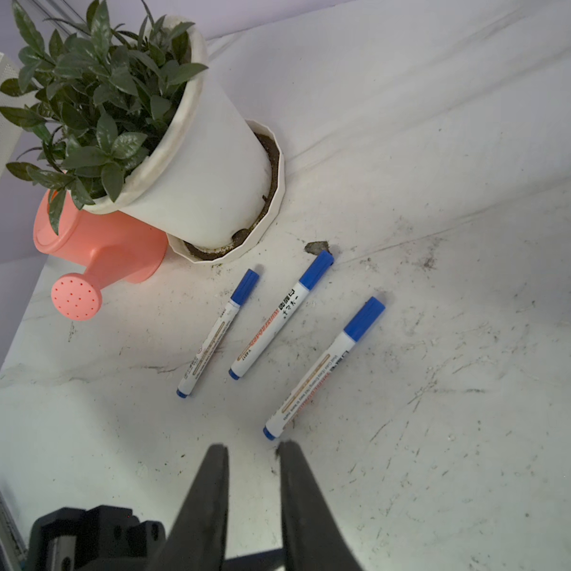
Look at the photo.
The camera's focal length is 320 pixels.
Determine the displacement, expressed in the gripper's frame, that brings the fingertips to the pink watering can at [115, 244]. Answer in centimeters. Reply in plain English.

Measured from the fingertips in the end effector's frame, the pink watering can at [115, 244] lies 14.8 centimeters left, 3.5 centimeters down and 25.8 centimeters forward.

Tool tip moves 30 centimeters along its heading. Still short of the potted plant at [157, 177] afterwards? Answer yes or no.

No

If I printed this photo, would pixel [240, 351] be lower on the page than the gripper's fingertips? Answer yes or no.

No.

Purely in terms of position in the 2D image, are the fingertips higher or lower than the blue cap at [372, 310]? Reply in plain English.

The fingertips are lower in the 2D image.

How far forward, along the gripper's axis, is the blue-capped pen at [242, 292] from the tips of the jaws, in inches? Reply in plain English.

Projected onto the approach axis, the distance from the fingertips to the blue-capped pen at [242, 292] comes to 8.5 inches.

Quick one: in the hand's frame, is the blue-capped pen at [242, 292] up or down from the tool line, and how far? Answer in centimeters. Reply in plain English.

The TCP, moving up or down in gripper coordinates to center on the blue-capped pen at [242, 292], needs to go 6.4 centimeters down.

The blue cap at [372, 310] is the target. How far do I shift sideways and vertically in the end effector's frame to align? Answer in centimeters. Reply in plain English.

To line the gripper up with the blue cap at [372, 310] in its own frame, it should move 9.1 centimeters right and 4.1 centimeters down.

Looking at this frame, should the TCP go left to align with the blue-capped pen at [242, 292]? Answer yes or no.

Yes

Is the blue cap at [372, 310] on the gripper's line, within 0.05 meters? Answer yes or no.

No

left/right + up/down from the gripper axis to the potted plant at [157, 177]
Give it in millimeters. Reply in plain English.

In the gripper frame, pointing the fingers straight at the potted plant at [157, 177] calls for a shift of 69 millimeters left and 47 millimeters up.

